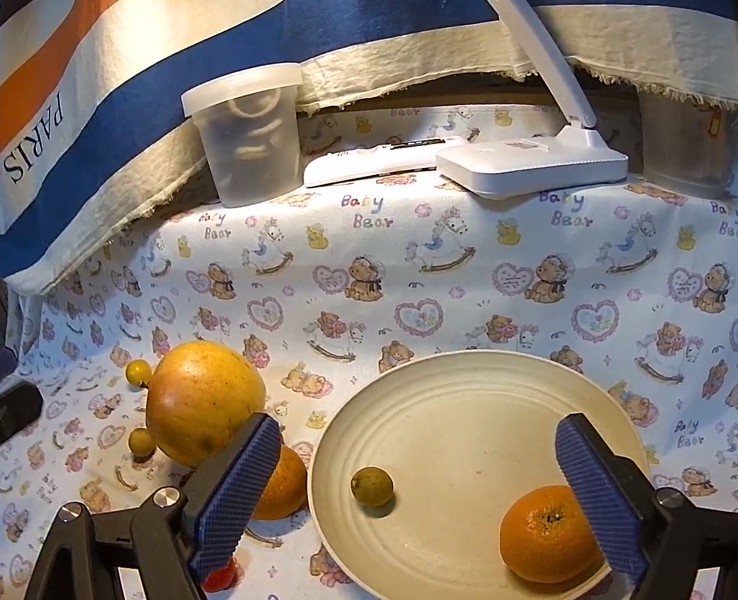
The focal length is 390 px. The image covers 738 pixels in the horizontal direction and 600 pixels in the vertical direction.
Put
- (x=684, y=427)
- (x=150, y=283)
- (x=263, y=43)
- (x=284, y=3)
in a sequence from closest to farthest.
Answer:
(x=684, y=427)
(x=284, y=3)
(x=263, y=43)
(x=150, y=283)

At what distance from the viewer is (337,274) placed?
0.286 meters

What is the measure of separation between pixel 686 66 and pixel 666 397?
22.6 cm

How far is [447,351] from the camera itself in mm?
291

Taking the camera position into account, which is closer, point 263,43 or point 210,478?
point 210,478

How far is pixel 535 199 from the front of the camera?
0.221 meters

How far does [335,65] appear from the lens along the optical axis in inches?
10.36

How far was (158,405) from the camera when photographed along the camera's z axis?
20.0cm

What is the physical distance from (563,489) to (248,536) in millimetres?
180

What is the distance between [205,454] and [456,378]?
0.181m

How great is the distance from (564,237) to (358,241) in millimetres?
139

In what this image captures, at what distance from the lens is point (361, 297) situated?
0.290 meters

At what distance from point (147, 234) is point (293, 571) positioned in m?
0.311

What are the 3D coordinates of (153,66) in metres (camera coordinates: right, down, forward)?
(-0.189, -0.195, 0.245)

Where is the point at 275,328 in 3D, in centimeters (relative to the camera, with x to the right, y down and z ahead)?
(-8.2, 2.4, 33.0)

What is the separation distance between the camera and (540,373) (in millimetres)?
250

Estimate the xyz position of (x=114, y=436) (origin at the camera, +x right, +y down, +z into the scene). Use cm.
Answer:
(-23.9, 12.0, 28.2)

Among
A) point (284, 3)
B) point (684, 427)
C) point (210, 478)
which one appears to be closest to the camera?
point (210, 478)

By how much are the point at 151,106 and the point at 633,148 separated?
16.55 inches

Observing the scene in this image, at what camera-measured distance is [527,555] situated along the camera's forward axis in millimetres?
131

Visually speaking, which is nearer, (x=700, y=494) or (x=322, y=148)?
(x=700, y=494)

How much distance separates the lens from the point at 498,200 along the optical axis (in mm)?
227

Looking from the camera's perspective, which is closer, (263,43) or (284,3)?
(284,3)
